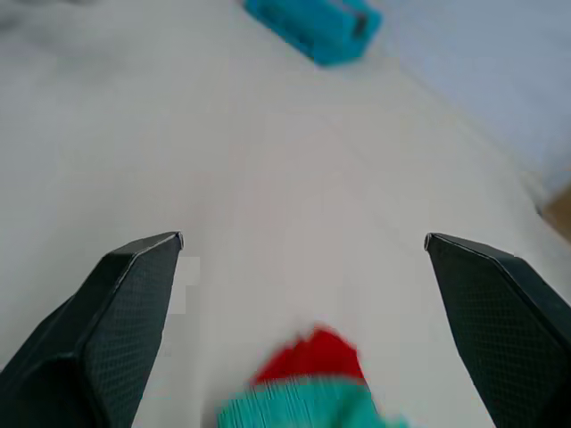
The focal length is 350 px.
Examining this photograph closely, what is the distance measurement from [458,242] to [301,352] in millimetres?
178

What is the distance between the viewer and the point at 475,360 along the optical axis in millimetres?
76

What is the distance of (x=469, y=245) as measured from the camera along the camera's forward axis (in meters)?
0.084

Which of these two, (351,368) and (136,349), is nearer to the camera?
(136,349)

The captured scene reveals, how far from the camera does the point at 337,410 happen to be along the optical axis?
193 millimetres

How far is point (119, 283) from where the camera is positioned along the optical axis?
6.6 centimetres

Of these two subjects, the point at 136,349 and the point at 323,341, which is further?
the point at 323,341

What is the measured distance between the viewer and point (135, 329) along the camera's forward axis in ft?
0.231

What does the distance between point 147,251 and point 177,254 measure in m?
0.025

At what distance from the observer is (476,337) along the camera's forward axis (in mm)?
76

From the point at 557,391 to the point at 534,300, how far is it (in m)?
0.014

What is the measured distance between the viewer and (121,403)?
0.065m

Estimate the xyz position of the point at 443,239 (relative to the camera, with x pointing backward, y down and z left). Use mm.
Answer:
(-96, 8, -43)

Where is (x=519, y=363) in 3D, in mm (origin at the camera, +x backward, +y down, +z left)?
(-63, 28, -42)

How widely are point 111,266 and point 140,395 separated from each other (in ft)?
0.094

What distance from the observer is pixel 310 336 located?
0.255 meters

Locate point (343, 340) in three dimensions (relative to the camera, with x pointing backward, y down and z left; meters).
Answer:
(-0.249, 0.094, -0.040)

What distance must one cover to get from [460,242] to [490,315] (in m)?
0.021

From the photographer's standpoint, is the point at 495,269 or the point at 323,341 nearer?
the point at 495,269

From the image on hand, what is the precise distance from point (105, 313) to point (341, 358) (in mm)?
208

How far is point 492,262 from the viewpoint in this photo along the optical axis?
72 mm
